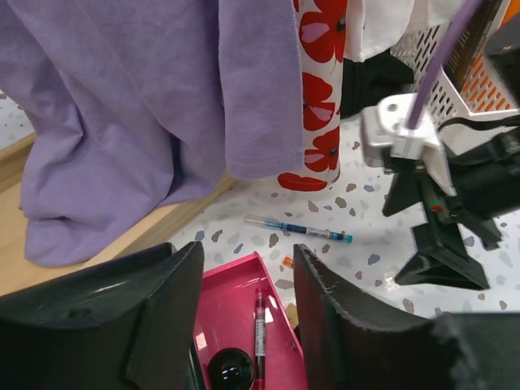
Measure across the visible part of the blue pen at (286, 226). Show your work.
Physical span ≈ 14.3 cm
Edge pixels: (244, 218), (352, 240)
Span in the image = √((352 − 244)² + (240 − 218)²) = 110 px
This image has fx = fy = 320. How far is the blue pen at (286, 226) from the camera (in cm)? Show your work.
Distance = focal length × physical span / span in the image = 320 × 14.3 / 110 = 41.6 cm
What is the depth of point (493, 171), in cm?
22.7
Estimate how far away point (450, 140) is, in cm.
46.0
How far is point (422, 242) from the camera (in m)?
0.227
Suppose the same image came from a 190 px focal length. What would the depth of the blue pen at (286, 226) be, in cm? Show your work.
Distance = focal length × physical span / span in the image = 190 × 14.3 / 110 = 24.7 cm
